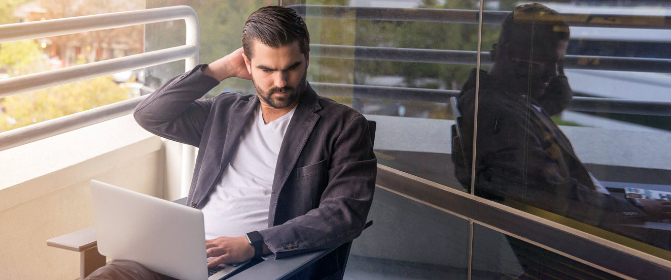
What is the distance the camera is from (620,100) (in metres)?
1.59

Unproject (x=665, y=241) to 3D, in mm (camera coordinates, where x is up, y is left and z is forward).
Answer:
(-280, -911, 1525)

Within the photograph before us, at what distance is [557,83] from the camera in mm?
1725

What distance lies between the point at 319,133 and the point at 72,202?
4.26 feet

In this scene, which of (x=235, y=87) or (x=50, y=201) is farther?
(x=235, y=87)

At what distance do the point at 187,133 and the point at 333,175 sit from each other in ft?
2.18

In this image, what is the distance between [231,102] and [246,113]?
0.12 m

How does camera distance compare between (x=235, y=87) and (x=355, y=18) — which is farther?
(x=235, y=87)

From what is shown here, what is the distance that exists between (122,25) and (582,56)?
1765 mm

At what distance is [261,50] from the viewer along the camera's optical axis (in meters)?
1.89

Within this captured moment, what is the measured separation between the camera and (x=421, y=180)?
230 cm

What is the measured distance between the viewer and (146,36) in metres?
3.50

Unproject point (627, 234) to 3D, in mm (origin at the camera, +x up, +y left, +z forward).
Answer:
(-274, -850, 1608)

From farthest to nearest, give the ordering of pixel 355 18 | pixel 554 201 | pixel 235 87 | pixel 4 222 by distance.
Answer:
pixel 235 87 → pixel 355 18 → pixel 4 222 → pixel 554 201

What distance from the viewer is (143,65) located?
7.99ft

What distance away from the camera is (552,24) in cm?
170

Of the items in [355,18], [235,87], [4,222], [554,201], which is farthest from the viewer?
[235,87]

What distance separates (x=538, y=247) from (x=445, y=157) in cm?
48

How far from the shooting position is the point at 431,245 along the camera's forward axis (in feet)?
7.70

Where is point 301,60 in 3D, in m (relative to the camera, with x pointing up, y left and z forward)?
(0.27, 0.12, 1.91)

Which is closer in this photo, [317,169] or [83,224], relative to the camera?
[317,169]

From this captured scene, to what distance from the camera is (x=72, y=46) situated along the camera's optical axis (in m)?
23.6

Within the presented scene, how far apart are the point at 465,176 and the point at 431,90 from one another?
1.18 feet
